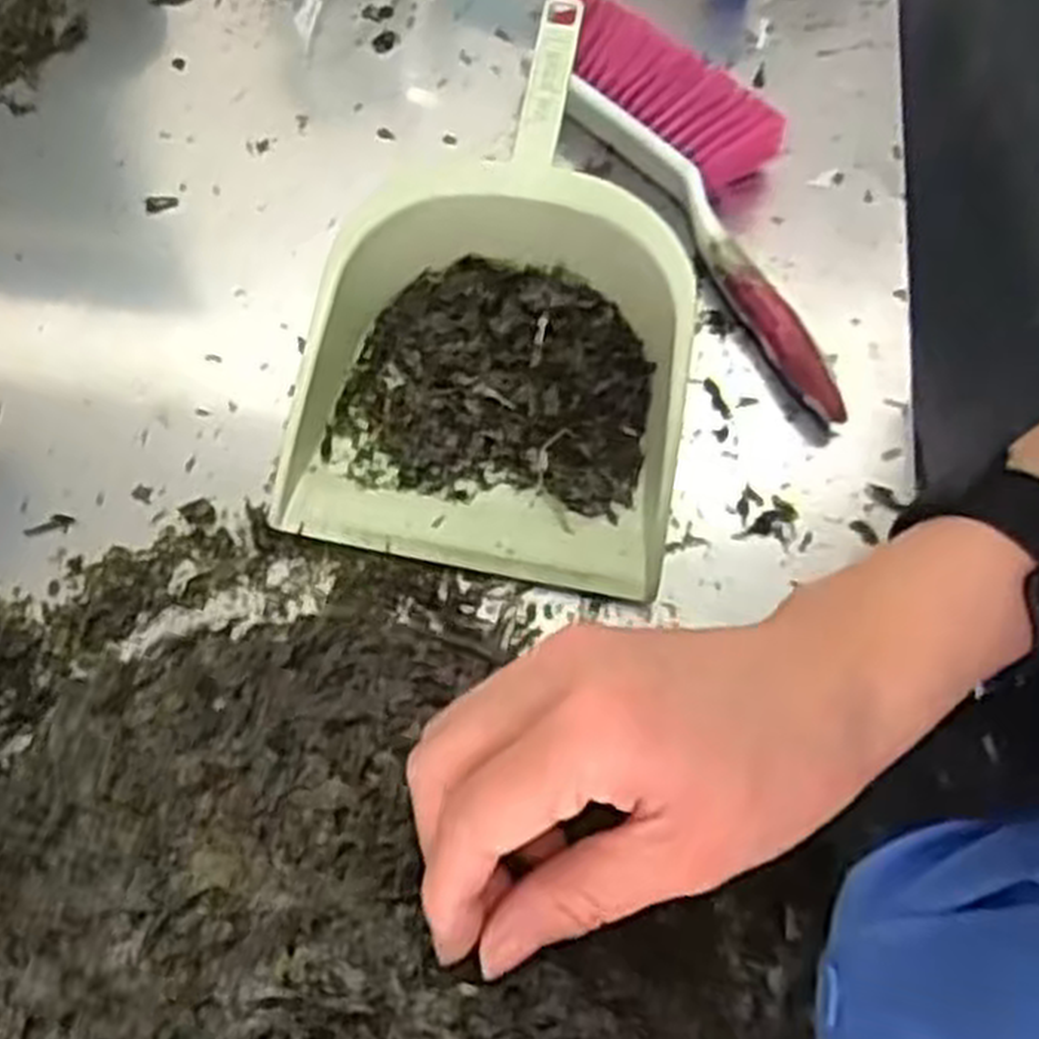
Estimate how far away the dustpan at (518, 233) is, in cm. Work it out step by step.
Edges: (573, 0), (460, 570)
Real span ≈ 35.1 cm
Span in pixels = √((573 − 460)² + (570 − 0)²) = 581 px
Focal length ≈ 1110 px
Distance = focal length × real span / span in pixels = 1110 × 35.1 / 581 = 67.1 cm
